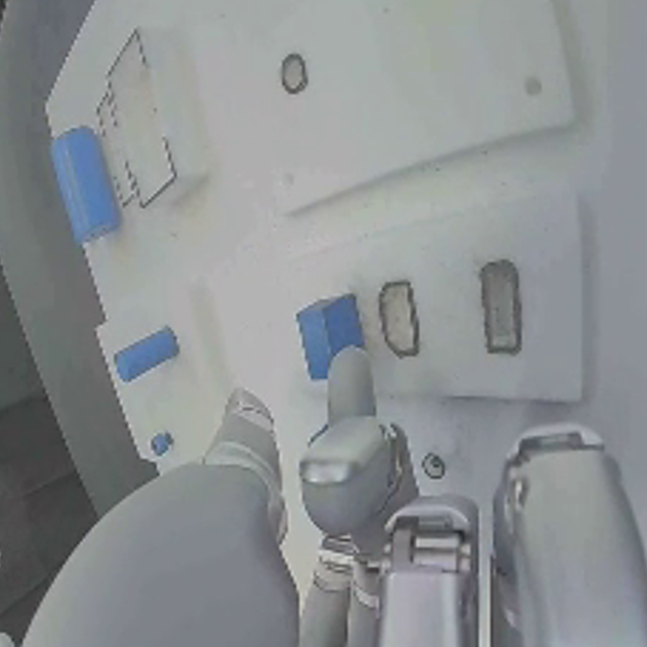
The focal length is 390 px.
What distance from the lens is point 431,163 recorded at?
12.9cm

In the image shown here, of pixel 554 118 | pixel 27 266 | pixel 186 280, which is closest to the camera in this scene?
pixel 554 118

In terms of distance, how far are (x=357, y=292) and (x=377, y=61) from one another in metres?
0.07

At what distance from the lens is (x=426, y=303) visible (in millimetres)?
136

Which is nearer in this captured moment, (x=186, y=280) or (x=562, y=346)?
(x=562, y=346)

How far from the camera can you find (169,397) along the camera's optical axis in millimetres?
251

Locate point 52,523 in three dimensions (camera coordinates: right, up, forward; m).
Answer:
(-0.834, -0.446, 0.913)

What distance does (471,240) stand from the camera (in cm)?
12.2

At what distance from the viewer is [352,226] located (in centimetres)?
15.2

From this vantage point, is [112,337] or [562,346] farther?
[112,337]

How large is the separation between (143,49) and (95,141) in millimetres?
90

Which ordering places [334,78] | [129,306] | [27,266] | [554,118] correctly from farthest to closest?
[27,266]
[129,306]
[334,78]
[554,118]

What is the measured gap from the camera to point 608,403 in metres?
0.11

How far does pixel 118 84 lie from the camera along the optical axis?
0.614 ft

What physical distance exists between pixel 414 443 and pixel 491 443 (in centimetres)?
3.4

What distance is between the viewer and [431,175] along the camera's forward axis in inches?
5.12

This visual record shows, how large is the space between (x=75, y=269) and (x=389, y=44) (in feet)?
1.11

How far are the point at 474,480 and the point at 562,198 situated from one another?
0.302 ft

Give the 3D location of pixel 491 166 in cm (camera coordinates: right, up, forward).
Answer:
(5.3, 4.2, 11.8)

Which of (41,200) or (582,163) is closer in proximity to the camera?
(582,163)

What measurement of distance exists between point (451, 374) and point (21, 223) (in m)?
0.52

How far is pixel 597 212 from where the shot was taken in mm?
102

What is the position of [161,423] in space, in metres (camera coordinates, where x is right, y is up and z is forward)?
(-0.123, -0.056, 0.268)
